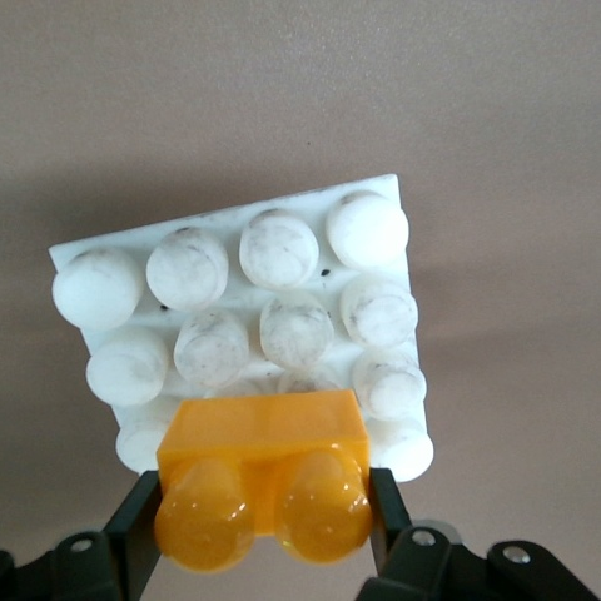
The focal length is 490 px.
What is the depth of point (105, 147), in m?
0.164
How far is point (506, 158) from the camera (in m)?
0.182
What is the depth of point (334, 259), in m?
0.173
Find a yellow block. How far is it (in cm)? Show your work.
Pixel: (252, 466)
Opposite edges: (255, 397), (265, 533)
Apparent size = sqrt((265 - 255)^2 + (533 - 397)^2) = 136 px
True size ≈ 4.1 cm
Distance from the camera = focal length * true size / apparent size = 490 * 4.1 / 136 = 14.8 cm
